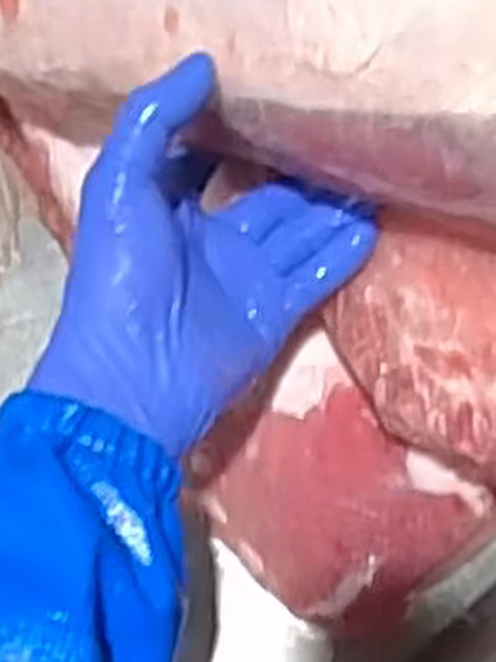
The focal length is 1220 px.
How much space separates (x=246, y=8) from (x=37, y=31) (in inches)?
4.14

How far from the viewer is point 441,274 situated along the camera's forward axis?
1.621 ft

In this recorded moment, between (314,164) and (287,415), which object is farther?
(287,415)

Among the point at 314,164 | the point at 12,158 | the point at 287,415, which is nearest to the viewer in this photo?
the point at 314,164

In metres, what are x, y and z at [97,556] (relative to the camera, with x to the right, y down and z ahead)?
(-0.046, 0.070, 0.376)

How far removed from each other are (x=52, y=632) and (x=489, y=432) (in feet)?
0.681

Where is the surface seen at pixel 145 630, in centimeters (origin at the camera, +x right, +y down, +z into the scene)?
(-3.3, 9.6, 38.6)

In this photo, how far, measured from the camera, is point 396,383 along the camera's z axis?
500mm

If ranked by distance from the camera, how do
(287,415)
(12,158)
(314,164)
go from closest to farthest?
(314,164) < (287,415) < (12,158)

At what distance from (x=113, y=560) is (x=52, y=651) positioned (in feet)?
0.131

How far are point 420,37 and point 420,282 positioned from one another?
0.107m

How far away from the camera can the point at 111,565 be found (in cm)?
38.1

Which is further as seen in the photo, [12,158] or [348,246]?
[12,158]

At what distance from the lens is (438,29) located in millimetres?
429

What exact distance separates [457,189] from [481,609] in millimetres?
205

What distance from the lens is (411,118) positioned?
0.431 meters

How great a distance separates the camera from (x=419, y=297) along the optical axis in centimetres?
49.9

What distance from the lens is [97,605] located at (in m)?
0.369

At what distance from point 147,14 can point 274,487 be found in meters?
0.200

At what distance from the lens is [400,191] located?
17.79 inches

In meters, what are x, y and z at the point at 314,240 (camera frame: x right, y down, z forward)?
(0.027, -0.036, 0.503)

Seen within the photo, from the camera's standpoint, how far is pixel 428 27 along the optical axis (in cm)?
43.0
